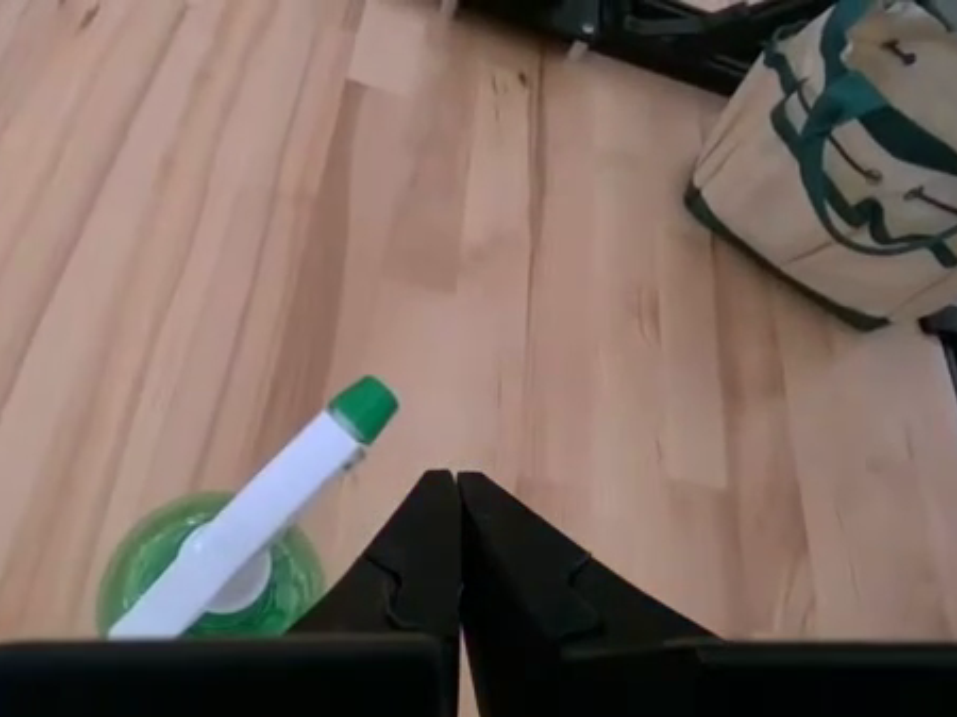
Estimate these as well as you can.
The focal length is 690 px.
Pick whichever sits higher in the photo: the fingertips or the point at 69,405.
the point at 69,405
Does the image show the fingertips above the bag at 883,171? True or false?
false
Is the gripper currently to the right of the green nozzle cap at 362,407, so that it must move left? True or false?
true
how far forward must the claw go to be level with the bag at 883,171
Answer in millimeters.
303 mm
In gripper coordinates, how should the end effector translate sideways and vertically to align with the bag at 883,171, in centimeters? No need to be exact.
right by 26 cm, up by 4 cm
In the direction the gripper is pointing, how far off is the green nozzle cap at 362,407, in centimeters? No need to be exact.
7 cm
